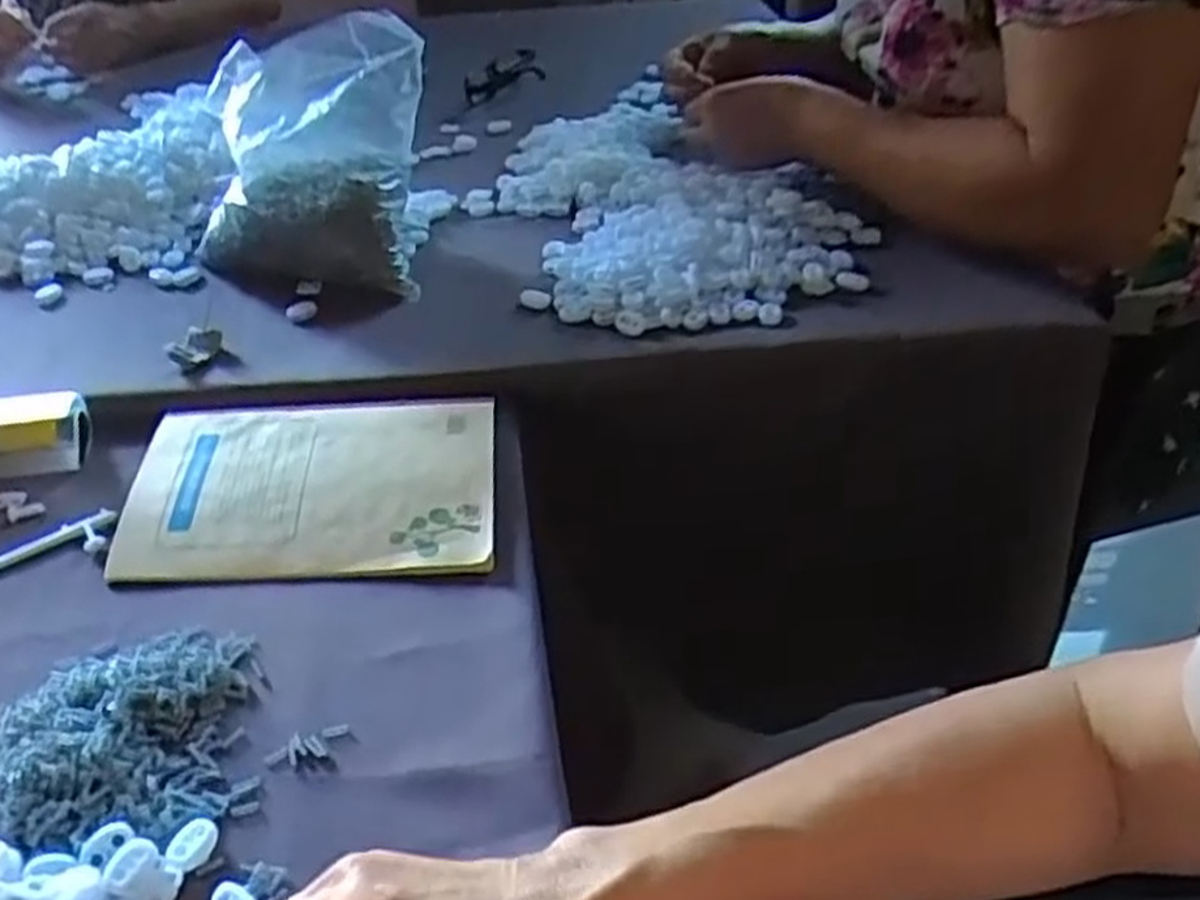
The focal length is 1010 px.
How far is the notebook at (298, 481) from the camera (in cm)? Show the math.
Endpoints: (126, 498), (494, 485)
Real size ≈ 20.9 cm
Size in the image = √((494 − 126)² + (498 − 485)²) = 368 px
Depth = focal length × real size ÷ size in the image = 1010 × 20.9 ÷ 368 = 57.4 cm
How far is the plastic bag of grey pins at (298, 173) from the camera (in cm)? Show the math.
Endpoints: (348, 12), (347, 285)
Real size ≈ 20.0 cm
Size in the image = √((348 − 347)² + (285 − 12)²) = 273 px
Depth = focal length × real size ÷ size in the image = 1010 × 20.0 ÷ 273 = 74.0 cm
